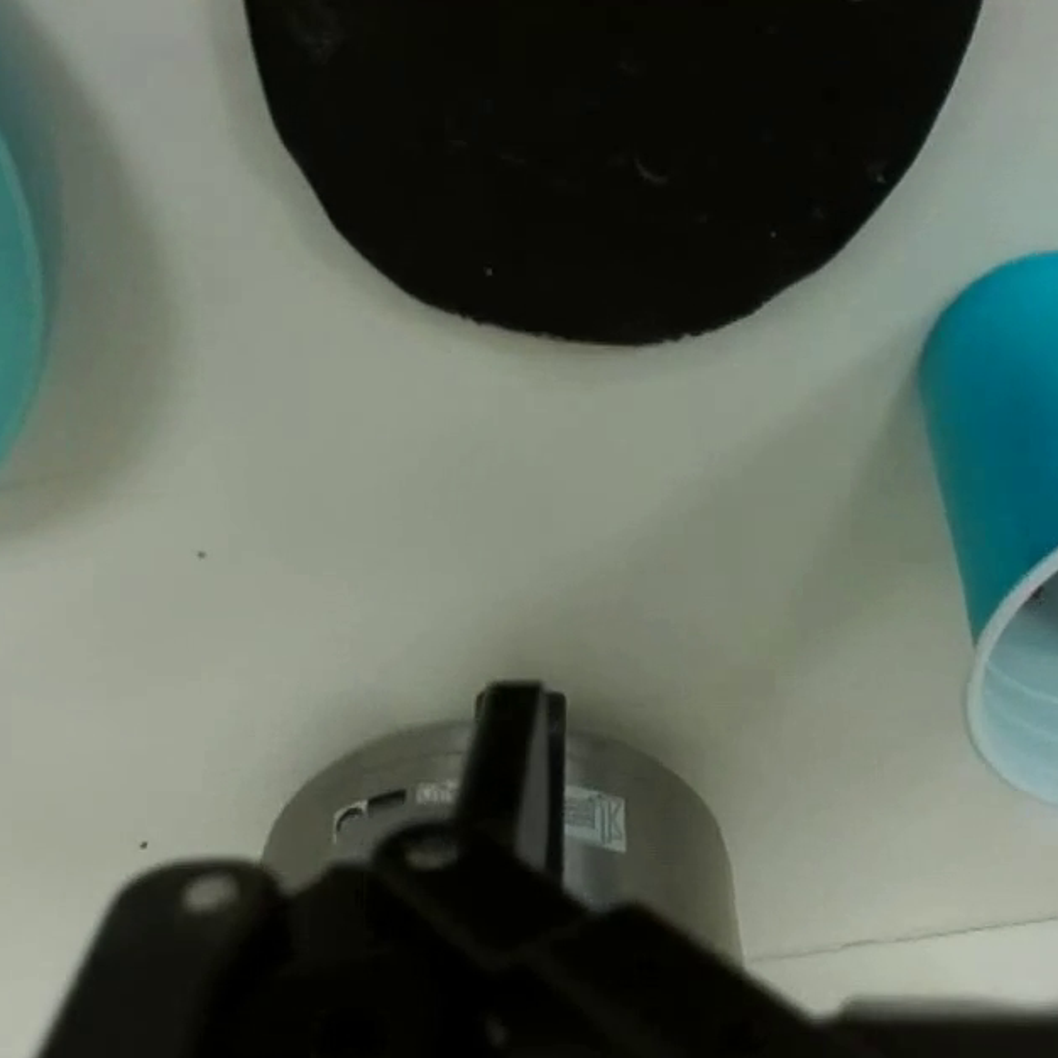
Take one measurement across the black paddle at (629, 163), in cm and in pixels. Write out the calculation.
Real size ~ 14.2 cm
Edges: (296, 163), (911, 163)
Apparent size = 911 - 296 = 615 px
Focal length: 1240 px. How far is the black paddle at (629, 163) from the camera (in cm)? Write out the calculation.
Depth = focal length * real size / apparent size = 1240 * 14.2 / 615 = 28.6 cm
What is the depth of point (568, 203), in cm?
29.3
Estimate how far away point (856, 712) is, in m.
0.425
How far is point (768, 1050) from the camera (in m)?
0.083
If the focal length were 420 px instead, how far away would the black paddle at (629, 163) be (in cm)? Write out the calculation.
Depth = focal length * real size / apparent size = 420 * 14.2 / 615 = 9.7 cm
